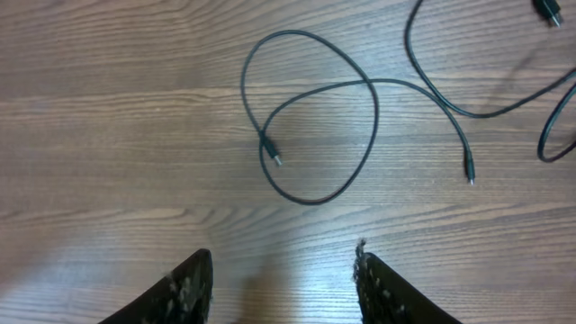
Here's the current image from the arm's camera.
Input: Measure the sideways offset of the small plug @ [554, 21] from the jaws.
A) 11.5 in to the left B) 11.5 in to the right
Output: B) 11.5 in to the right
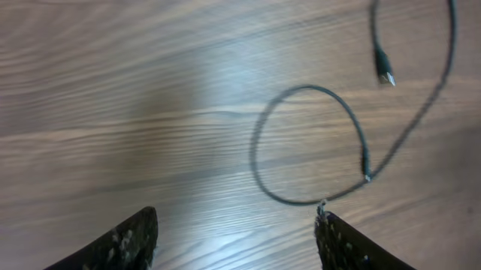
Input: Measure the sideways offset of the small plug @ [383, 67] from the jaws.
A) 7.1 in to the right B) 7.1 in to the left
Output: A) 7.1 in to the right
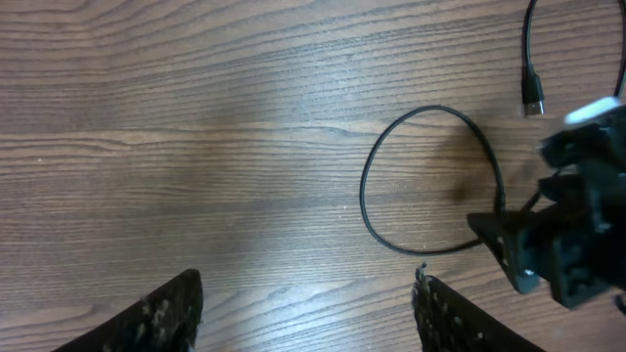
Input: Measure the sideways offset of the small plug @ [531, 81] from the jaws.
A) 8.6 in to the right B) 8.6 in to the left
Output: A) 8.6 in to the right
